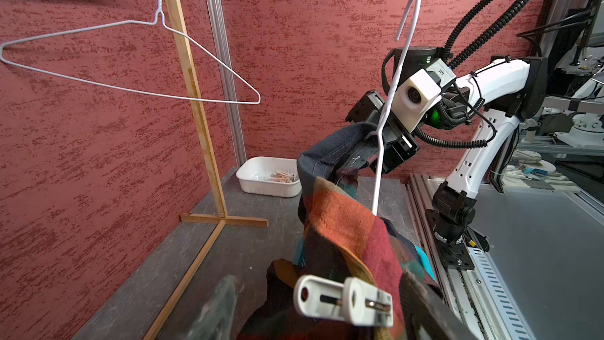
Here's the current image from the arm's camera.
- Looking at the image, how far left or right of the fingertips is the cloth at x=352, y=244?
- 0.7 in right
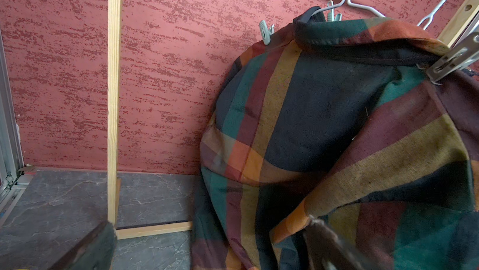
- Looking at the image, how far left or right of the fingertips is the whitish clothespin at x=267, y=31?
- 4.2 in right
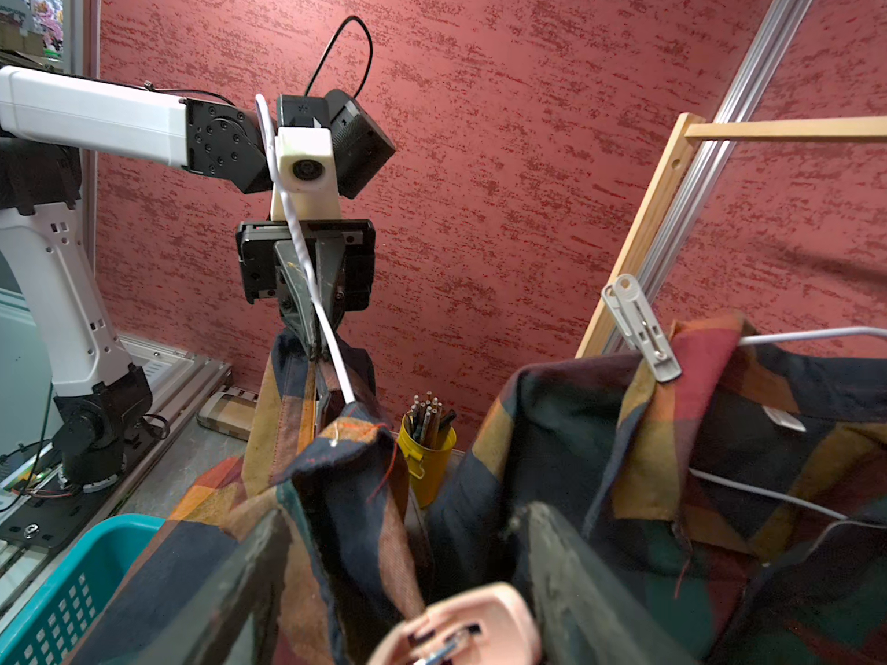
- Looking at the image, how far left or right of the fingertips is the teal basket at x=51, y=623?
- 11.2 in left
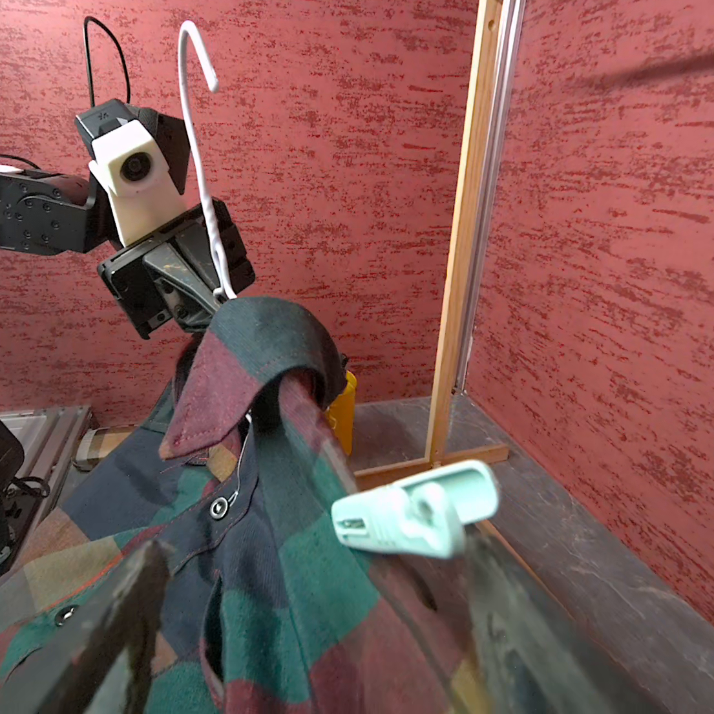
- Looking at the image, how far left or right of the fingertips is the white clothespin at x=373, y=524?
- 0.6 in right
